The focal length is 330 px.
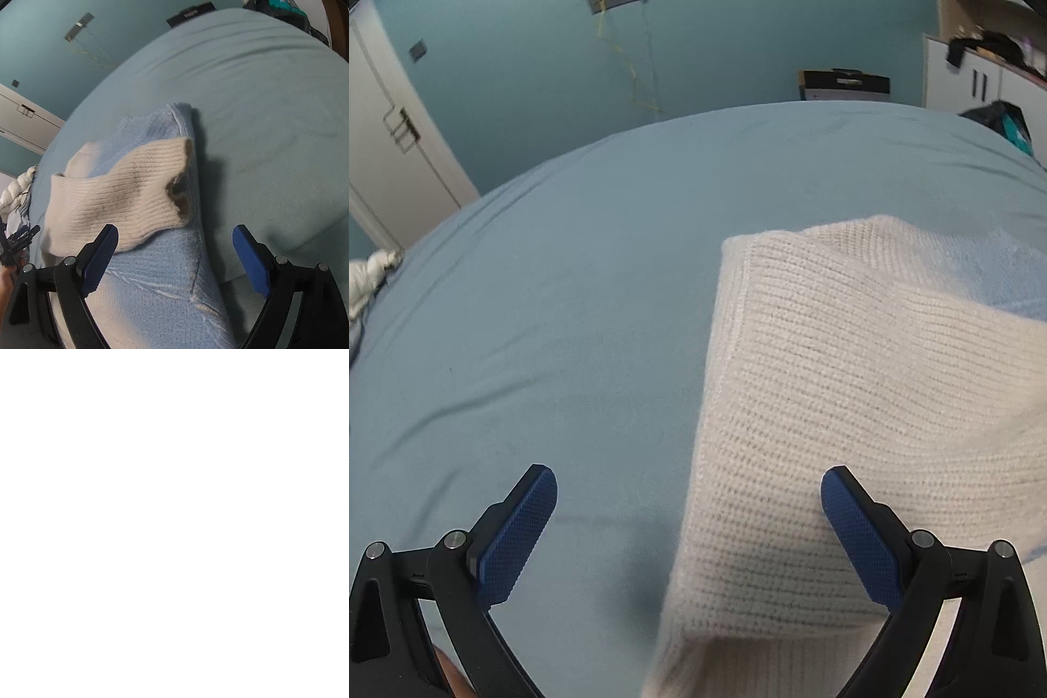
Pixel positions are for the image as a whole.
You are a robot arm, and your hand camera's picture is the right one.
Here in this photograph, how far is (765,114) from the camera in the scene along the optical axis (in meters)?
0.493

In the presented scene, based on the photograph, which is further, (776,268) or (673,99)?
(673,99)

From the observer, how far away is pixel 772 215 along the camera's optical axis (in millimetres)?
303

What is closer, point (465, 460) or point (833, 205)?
point (465, 460)

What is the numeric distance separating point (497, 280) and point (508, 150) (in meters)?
1.482

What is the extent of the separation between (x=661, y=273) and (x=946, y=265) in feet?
0.850

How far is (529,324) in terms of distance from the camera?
0.286 metres

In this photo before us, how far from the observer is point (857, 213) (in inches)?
11.30

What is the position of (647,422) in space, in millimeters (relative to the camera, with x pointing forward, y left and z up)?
(209, 32, -47)

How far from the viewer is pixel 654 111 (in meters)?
1.242

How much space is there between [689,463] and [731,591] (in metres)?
0.088

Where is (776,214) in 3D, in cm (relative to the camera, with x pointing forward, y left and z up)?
(30.2, -7.9, 13.3)

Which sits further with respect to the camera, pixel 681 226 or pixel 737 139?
pixel 737 139

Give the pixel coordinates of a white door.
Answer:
(362, 144)

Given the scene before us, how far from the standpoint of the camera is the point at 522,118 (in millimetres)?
1129

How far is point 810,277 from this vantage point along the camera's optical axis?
0.629 ft

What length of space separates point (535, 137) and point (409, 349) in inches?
56.91

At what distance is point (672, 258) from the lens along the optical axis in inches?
11.47

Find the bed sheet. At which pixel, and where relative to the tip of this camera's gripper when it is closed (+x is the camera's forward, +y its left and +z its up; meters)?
(556, 302), offset (0.166, 0.131, 0.089)
